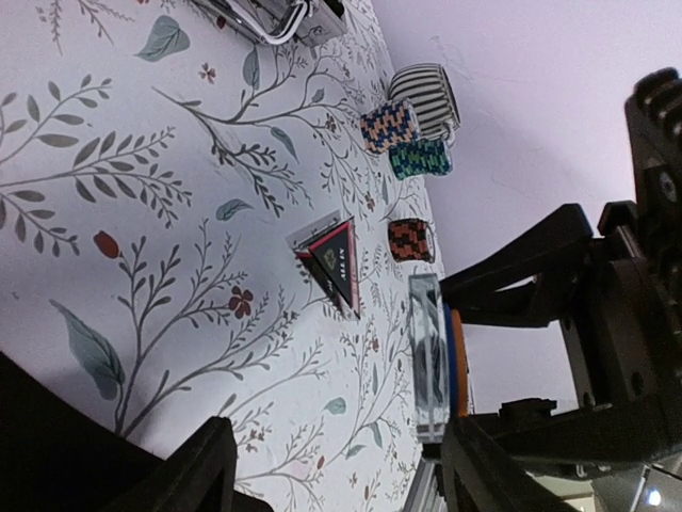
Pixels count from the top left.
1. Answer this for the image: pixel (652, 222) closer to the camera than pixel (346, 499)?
yep
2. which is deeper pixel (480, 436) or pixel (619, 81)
pixel (619, 81)
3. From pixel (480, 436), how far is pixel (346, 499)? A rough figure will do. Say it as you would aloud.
fifteen centimetres
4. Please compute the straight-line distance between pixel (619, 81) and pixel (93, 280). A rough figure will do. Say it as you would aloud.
sixty-seven centimetres
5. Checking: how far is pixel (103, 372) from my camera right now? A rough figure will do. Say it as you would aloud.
eight centimetres
